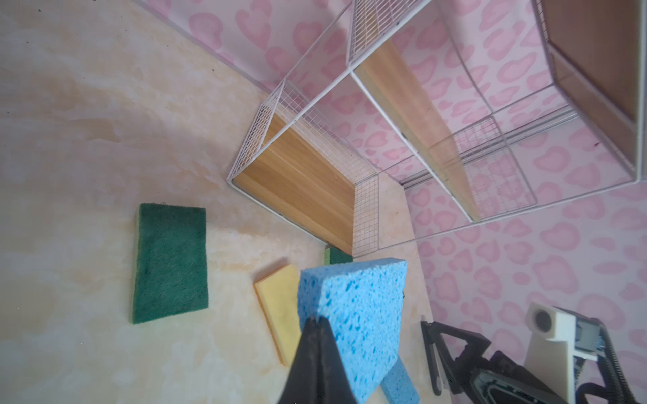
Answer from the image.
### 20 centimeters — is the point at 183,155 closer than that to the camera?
No.

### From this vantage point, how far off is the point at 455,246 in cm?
76

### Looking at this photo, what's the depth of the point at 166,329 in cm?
24

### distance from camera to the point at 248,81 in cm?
46

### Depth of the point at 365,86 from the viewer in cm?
21

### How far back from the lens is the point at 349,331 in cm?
11

